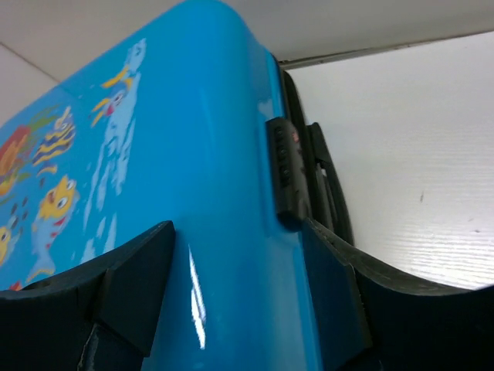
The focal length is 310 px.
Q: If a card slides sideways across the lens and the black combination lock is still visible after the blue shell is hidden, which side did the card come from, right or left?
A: Left.
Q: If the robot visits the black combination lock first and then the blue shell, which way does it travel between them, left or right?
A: Left.
